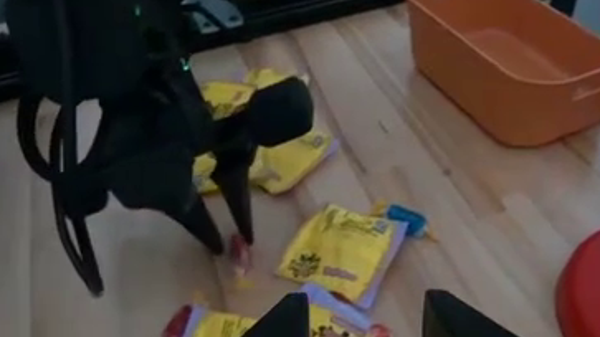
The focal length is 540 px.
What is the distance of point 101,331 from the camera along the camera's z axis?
371 millimetres

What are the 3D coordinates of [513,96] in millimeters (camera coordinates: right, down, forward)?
(169, -56, 431)

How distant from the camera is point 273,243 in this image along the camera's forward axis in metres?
0.418

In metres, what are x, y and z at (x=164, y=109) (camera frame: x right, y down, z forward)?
(-0.077, -0.033, 0.311)

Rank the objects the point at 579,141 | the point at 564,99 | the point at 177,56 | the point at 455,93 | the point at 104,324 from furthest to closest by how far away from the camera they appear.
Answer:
the point at 455,93, the point at 579,141, the point at 564,99, the point at 104,324, the point at 177,56

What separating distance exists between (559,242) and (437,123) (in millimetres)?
161

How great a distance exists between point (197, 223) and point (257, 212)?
0.068 meters

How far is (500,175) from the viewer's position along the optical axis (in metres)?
0.452

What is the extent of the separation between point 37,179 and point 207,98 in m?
0.175

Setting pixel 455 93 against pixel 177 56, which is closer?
pixel 177 56

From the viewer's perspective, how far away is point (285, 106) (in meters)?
0.338

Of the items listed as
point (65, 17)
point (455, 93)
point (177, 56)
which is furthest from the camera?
point (455, 93)

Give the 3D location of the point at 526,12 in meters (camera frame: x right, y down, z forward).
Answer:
(0.233, -0.159, 0.567)

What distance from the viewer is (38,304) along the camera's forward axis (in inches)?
15.36

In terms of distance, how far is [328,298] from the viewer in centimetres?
36.1

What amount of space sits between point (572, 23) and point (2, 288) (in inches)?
21.55

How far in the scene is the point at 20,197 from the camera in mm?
476

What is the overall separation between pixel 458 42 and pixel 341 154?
138 mm

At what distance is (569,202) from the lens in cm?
42.5

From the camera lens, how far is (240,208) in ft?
1.249

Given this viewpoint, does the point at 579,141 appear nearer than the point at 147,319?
No

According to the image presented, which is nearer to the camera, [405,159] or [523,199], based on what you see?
[523,199]

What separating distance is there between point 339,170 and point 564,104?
0.188 meters
